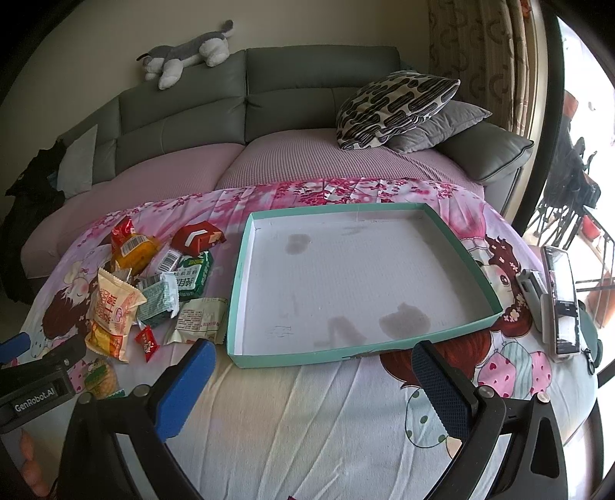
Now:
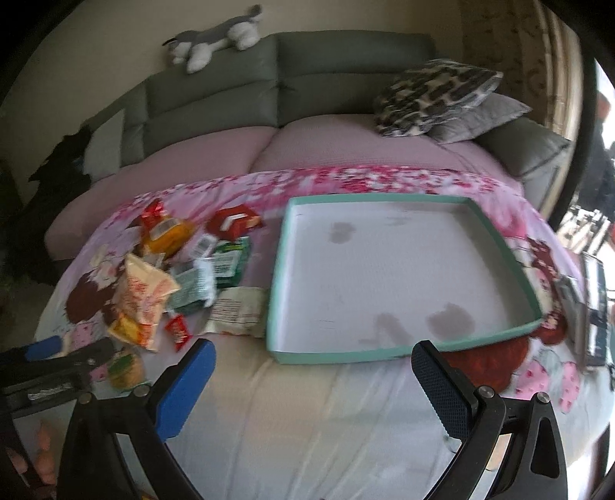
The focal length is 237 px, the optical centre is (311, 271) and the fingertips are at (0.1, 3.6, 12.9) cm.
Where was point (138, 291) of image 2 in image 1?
[109, 303]
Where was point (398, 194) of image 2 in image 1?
[354, 204]
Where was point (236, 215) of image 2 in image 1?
[199, 231]
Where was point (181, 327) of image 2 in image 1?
[149, 337]
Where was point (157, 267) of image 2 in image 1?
[126, 281]
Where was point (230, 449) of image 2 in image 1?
[199, 451]
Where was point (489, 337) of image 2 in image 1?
[444, 333]
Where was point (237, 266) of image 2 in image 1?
[200, 279]
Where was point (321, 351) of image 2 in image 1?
[278, 355]
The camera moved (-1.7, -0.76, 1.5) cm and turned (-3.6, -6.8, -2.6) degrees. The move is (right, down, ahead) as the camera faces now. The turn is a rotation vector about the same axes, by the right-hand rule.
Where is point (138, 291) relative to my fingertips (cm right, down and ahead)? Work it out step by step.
Match in image 1: (109, 303)
Lens distortion: too large to triangulate
Depth: about 18.4 cm
Right of the camera: about -16.8 cm
Down from the camera: about 1.9 cm
Offset = (right, down, depth) - fingertips = (-16.8, 1.9, 18.4) - (0.1, 3.6, 12.9) = (-16.9, -1.7, 5.5) cm
Between the fingers? no
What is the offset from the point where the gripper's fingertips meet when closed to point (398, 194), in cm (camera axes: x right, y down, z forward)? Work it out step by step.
Match in image 1: (354, 204)
Lens distortion: too large to triangulate
Depth: about 31.3 cm
Right of the camera: about 12.4 cm
Down from the camera: about -11.1 cm
Offset = (right, down, depth) - fingertips = (12.4, -11.1, 31.3) - (0.1, 3.6, 12.9) = (12.3, -14.7, 18.4) cm
Between the fingers? no
